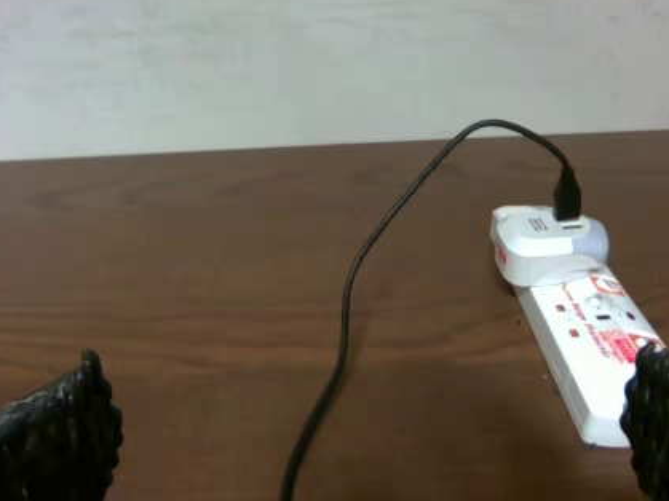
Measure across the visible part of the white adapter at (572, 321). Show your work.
True size ~ 6.5 cm
Edge pixels: (537, 339), (627, 295)
Size in pixels = sqrt((627 - 537)**2 + (339 - 295)**2) = 100 px
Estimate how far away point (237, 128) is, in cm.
60.0
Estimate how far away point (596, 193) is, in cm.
48.6
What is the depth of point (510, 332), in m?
0.336
